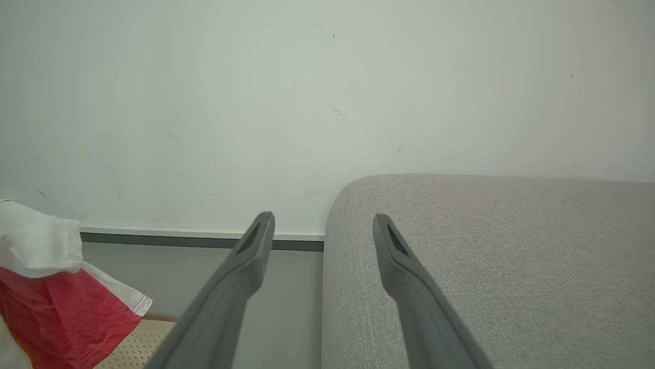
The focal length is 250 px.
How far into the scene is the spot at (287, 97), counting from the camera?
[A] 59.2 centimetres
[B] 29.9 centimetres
A
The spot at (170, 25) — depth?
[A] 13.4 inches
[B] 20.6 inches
B
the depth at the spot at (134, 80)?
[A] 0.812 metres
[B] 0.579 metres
B
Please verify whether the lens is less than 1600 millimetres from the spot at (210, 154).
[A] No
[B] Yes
B
